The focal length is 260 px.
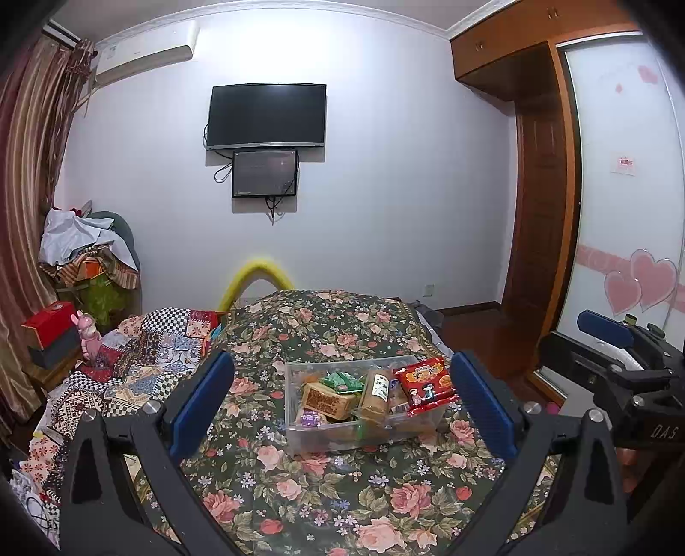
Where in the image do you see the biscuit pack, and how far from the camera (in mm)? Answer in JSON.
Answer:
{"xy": [328, 399], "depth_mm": 359}

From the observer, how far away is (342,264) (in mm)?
1796

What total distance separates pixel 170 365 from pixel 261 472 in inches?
30.08

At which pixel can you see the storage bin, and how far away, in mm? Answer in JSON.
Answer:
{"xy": [300, 432], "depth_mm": 311}

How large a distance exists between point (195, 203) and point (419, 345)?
58.97 inches

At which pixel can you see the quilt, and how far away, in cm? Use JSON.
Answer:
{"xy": [141, 368], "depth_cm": 67.4}

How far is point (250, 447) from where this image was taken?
0.331 metres

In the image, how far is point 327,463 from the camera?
32.0 centimetres

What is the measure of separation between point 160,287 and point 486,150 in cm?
273.7

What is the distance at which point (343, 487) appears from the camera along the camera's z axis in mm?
280

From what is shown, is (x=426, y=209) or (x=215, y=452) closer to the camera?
(x=215, y=452)

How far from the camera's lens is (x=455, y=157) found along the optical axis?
69.02 inches

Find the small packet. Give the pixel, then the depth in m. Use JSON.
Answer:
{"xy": [340, 380], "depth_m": 0.394}

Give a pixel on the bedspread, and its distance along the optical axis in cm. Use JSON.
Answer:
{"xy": [343, 492], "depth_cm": 27.1}

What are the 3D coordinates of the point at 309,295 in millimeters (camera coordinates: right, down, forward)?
(-123, 66, 936)

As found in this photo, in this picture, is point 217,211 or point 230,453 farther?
point 217,211

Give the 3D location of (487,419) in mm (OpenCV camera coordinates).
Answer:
(52, 52, 75)

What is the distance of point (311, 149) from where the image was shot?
150.8 centimetres

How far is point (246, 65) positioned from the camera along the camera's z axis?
3.978ft

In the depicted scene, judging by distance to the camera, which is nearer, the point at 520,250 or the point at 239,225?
the point at 239,225

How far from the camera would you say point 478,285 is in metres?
2.188

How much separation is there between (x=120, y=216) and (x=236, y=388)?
64.98 inches

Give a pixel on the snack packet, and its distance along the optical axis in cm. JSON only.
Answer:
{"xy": [425, 383], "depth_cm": 37.8}
